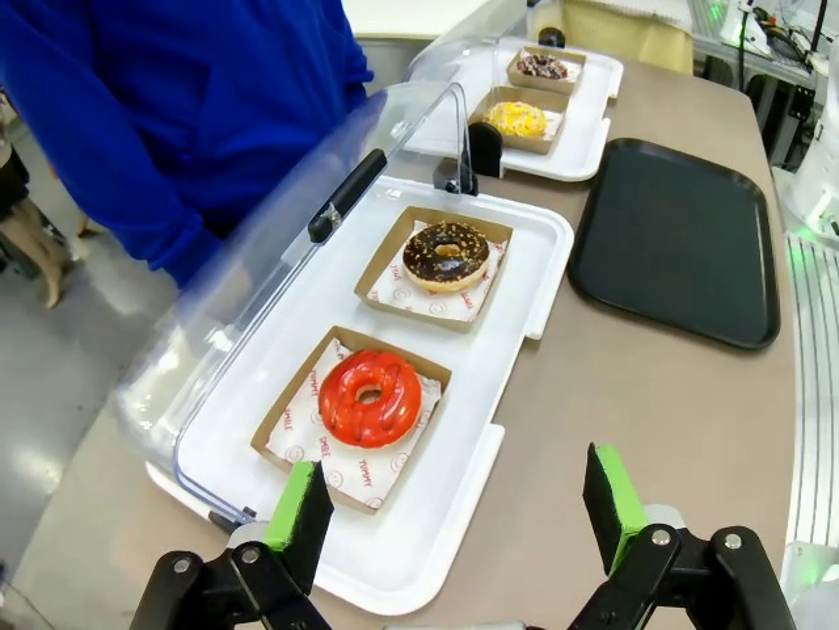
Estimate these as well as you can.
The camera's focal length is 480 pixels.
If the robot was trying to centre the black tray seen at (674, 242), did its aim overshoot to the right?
No
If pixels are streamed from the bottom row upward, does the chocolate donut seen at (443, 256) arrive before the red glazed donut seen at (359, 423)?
No
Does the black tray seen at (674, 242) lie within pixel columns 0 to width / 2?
No
